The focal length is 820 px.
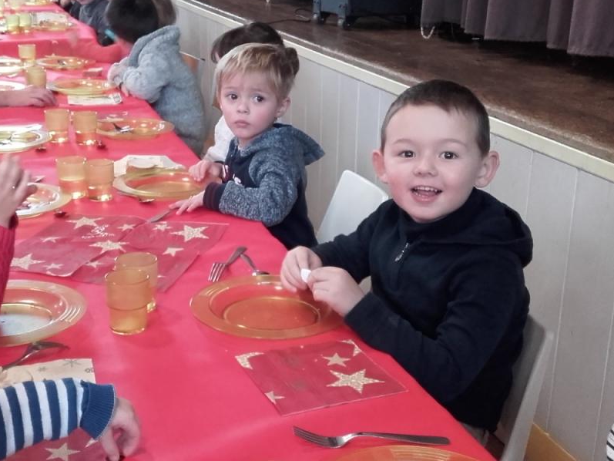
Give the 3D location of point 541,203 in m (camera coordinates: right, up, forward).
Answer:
(0.59, 0.07, 2.11)

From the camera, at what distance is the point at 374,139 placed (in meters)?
2.90

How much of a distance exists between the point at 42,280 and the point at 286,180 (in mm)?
736

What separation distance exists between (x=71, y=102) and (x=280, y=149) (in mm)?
1123

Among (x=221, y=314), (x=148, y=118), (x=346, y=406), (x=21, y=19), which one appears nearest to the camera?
(x=346, y=406)

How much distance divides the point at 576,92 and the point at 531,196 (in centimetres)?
49

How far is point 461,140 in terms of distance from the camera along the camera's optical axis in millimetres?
1498

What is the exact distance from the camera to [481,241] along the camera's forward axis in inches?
55.7

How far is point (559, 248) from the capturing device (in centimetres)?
205

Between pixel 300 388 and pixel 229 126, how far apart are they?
1279 mm

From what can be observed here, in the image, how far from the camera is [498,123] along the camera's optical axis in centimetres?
222

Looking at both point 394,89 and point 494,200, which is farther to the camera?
point 394,89

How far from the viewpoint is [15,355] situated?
1.18 m

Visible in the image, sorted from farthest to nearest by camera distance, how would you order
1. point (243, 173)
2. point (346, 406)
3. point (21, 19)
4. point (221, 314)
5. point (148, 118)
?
1. point (21, 19)
2. point (148, 118)
3. point (243, 173)
4. point (221, 314)
5. point (346, 406)

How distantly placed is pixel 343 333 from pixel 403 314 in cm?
30

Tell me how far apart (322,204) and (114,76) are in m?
1.00

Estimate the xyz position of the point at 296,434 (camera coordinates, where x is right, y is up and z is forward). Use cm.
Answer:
(-1, -25, 99)

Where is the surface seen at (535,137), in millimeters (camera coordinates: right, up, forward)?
(568, 232, 2089)

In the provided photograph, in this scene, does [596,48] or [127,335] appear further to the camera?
[596,48]

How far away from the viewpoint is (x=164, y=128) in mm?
2500

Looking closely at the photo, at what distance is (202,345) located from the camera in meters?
1.22

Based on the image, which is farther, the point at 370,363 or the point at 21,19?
the point at 21,19

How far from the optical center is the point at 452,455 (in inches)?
37.8
